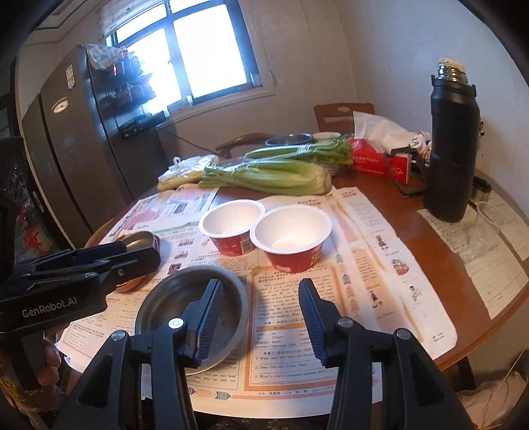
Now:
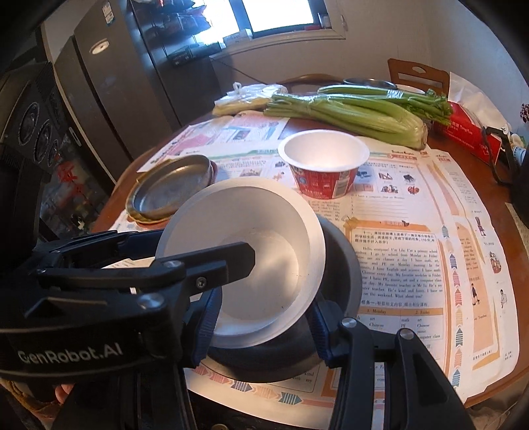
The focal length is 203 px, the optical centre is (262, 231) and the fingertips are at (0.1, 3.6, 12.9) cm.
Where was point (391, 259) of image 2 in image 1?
[287, 289]
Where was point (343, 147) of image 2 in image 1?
[249, 212]
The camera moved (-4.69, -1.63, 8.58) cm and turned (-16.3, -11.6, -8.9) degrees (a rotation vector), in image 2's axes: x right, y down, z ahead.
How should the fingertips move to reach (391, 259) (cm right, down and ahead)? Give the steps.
Match in image 1: (287, 289)
Lens distortion: too large to triangulate
Estimated depth ≈ 16.4 cm
Right of the camera ≈ 12.3 cm
Down from the camera ≈ 2.6 cm
From the fingertips = (right, down, depth) − fingertips = (12.3, 2.6, 16.4) − (0.1, 3.6, 12.9) = (12.2, -1.0, 3.5) cm
Is that point where the fingertips would close? no
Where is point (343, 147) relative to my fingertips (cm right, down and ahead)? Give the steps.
Match in image 1: (249, 212)
Lens distortion: too large to triangulate
Estimated depth ≈ 23.6 cm
Right of the camera ≈ 10.7 cm
Down from the camera ≈ -11.1 cm
From the fingertips = (right, down, depth) − fingertips = (10.7, -11.1, 23.6) − (0.1, 3.6, 12.9) = (10.6, -14.7, 10.7) cm
Is that point where the fingertips would close? no
